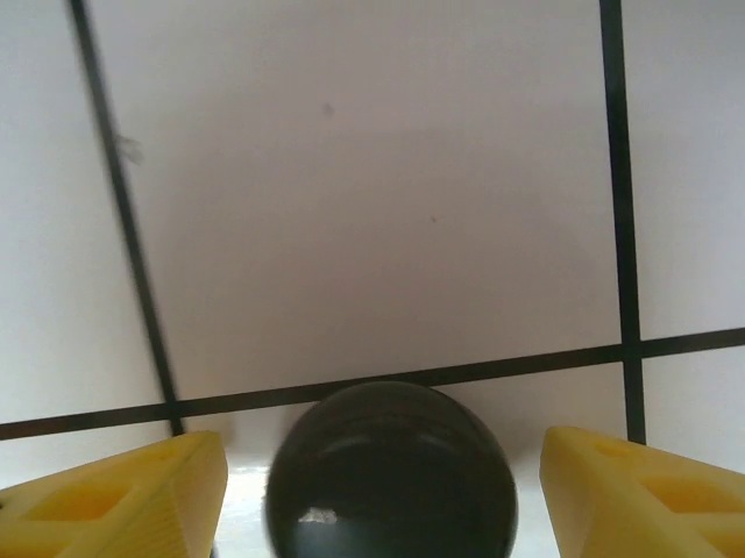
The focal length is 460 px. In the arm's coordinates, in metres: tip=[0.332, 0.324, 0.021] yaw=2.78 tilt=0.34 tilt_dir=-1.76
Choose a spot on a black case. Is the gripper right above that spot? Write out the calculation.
Black case: pixel (390, 483)
Spot straight below the gripper: (382, 453)
Gap right in the image ~ 0.002 m
Gap up in the image ~ 0.001 m
Image right, in the arm's axes = (cos(yaw), sin(yaw)) = (cos(2.78), sin(2.78)) = (-0.935, 0.354)
Image up, in the arm's axes = (-sin(yaw), cos(yaw)) = (-0.354, -0.935)
Move = gap right * image right + gap up * image up = 0.002 * (-0.935, 0.354) + 0.001 * (-0.354, -0.935) = (-0.002, 0.000) m
New position = tip + move = (0.332, 0.324) + (-0.002, 0.000) = (0.330, 0.324) m
Distance to move = sqrt((-0.002)**2 + 0.000**2) = 0.002 m
Lined up (within 0.02 m)? 0.002 < 0.02, so yes
